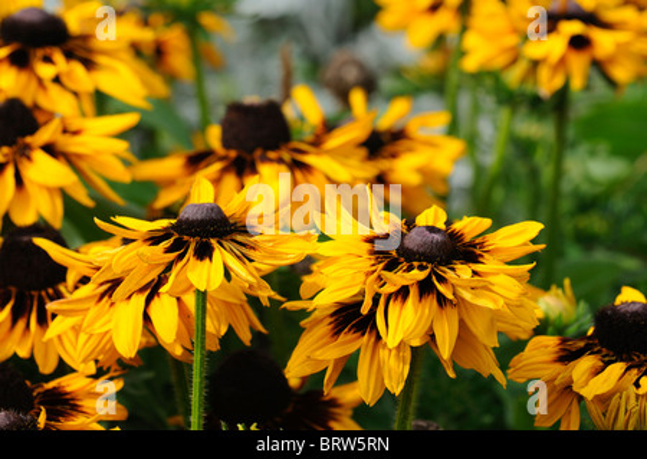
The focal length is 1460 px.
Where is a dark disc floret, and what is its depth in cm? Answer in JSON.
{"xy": [255, 127], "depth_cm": 48.8}
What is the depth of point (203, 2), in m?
0.581
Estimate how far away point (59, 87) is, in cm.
49.0
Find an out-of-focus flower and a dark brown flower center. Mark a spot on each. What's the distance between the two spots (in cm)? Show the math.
Out-of-focus flower: at (263, 153), depth ≈ 48.6 cm
Dark brown flower center: at (248, 389), depth ≈ 40.4 cm
Gap across the image ≈ 7.0 cm
Depth gap = 48.6 − 40.4 = 8.2 cm
Distance = √(gap across the image² + depth gap²) = √(7.0² + 8.2²) = 10.8 cm
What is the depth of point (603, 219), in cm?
65.6
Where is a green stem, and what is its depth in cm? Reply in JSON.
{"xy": [555, 187], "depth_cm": 54.8}
